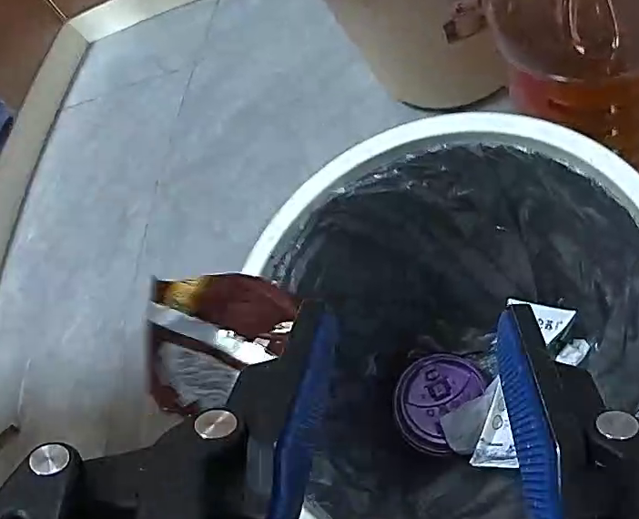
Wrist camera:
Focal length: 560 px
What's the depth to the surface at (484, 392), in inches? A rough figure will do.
15 in
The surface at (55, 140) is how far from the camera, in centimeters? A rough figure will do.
102 cm
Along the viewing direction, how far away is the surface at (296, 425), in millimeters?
83 mm
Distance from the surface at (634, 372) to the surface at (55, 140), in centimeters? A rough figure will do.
106 cm
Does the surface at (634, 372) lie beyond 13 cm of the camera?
yes
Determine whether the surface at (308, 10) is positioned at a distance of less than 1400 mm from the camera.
yes
